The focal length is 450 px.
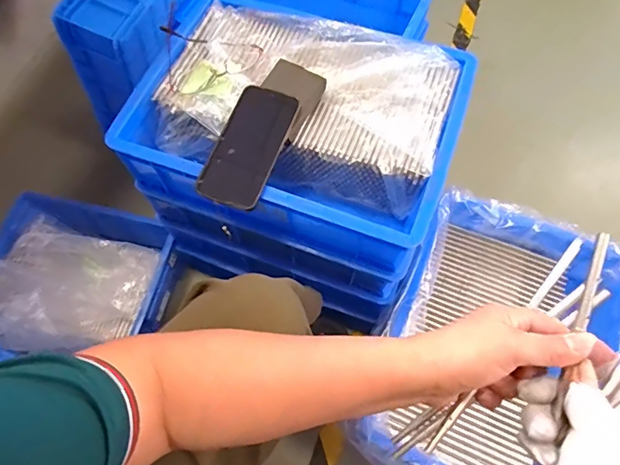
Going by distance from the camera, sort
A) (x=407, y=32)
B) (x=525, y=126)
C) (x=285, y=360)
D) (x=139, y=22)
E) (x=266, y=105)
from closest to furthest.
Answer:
(x=285, y=360) → (x=266, y=105) → (x=139, y=22) → (x=407, y=32) → (x=525, y=126)

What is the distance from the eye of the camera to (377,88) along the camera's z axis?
0.603 meters

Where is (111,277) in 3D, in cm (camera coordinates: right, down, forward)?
(-35.6, 8.0, 78.6)

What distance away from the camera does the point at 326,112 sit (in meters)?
0.595

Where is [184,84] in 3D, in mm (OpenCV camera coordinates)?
(-172, -201, 600)

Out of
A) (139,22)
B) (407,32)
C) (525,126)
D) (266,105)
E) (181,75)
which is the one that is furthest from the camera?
(525,126)

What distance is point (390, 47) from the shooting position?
23.19 inches

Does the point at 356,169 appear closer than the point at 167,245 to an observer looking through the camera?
Yes

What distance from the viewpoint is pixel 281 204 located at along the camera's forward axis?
519 millimetres

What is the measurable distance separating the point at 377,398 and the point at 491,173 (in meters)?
0.840

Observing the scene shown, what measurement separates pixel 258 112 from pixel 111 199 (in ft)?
2.323

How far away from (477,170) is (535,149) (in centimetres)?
14.3

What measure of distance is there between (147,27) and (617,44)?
1129 mm

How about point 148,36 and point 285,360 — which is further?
point 148,36

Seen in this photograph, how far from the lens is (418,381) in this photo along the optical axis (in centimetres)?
31.9

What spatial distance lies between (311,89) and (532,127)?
737 mm

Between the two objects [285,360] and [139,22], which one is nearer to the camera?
[285,360]

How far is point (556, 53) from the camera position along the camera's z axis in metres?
1.175

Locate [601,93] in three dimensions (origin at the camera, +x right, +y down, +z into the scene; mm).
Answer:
(689, -330, 1111)

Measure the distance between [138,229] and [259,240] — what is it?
26.4cm

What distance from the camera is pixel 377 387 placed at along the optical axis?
0.317 metres

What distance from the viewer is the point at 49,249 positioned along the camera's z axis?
770mm

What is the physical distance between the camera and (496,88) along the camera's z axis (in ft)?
3.724
